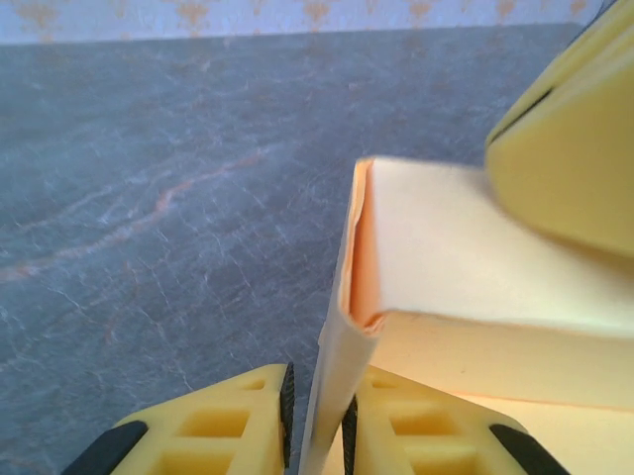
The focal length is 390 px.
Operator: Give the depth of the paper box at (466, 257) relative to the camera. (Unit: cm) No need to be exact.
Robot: ~6cm.
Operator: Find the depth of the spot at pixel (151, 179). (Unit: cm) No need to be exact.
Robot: ~23cm.
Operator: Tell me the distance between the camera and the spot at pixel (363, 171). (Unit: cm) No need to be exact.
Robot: ~8cm.
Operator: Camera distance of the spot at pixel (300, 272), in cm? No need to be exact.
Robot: ~19cm.
